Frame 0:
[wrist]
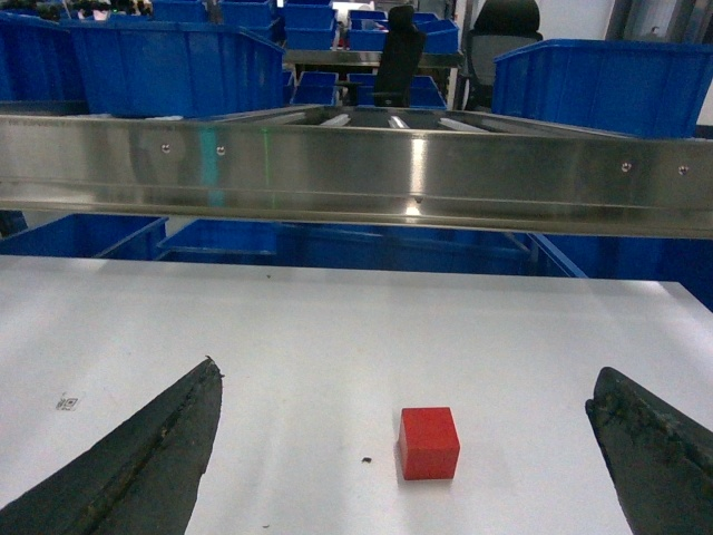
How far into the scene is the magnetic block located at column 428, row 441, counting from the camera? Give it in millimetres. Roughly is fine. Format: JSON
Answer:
{"result_mm": 296}
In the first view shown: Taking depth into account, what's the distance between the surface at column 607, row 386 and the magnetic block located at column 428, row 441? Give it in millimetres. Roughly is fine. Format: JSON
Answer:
{"result_mm": 219}
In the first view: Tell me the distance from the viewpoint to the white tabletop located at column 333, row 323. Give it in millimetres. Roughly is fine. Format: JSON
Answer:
{"result_mm": 463}
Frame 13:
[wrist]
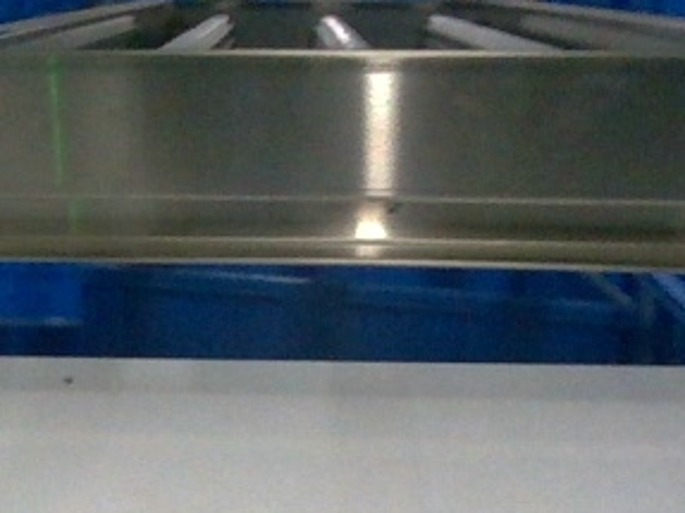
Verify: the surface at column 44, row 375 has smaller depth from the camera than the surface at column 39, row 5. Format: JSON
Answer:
{"result": true}
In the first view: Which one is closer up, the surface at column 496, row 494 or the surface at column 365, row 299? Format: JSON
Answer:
{"result": "surface at column 496, row 494"}
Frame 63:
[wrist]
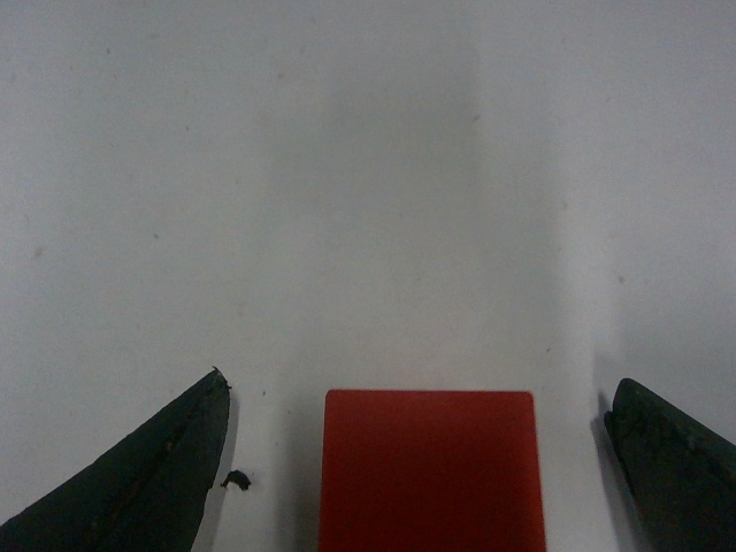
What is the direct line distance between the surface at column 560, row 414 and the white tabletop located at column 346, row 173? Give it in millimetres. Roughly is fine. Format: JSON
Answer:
{"result_mm": 85}
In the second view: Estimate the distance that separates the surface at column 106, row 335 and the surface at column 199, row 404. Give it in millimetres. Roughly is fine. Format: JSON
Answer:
{"result_mm": 335}
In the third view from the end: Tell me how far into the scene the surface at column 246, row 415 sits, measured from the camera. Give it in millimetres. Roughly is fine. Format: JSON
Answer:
{"result_mm": 355}
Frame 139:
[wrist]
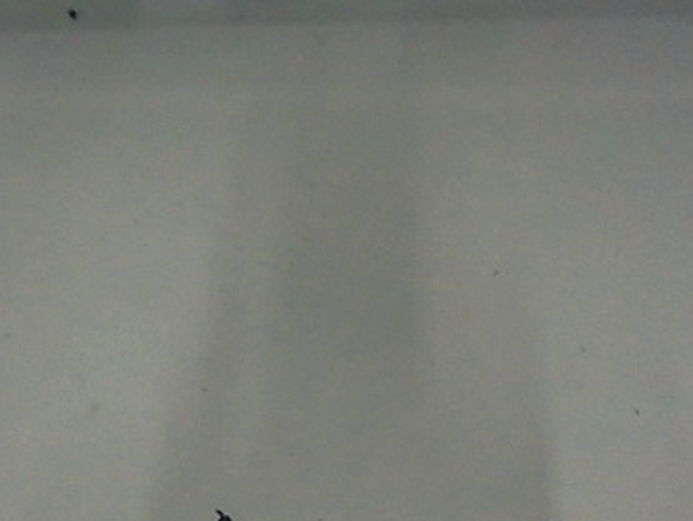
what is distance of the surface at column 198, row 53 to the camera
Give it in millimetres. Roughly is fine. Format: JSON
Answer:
{"result_mm": 358}
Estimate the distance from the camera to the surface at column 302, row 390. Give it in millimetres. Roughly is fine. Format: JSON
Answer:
{"result_mm": 250}
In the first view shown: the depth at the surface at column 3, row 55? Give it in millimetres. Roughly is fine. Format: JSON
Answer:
{"result_mm": 830}
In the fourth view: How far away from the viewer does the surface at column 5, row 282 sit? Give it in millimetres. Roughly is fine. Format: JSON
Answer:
{"result_mm": 284}
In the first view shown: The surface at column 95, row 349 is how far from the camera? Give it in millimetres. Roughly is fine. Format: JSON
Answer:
{"result_mm": 417}
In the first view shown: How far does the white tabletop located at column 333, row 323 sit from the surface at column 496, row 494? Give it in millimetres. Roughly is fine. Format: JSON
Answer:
{"result_mm": 225}
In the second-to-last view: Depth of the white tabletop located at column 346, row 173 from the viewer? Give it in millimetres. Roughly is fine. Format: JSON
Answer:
{"result_mm": 132}
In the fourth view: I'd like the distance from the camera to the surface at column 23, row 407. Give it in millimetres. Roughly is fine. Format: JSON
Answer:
{"result_mm": 251}
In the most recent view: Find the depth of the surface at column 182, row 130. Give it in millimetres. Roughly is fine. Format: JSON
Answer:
{"result_mm": 329}
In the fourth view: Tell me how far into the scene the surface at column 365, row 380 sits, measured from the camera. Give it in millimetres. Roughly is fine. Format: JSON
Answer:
{"result_mm": 251}
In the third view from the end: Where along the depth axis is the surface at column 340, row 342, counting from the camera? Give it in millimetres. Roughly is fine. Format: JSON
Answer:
{"result_mm": 822}
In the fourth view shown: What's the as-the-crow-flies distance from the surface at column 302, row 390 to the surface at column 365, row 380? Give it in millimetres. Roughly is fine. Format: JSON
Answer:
{"result_mm": 19}
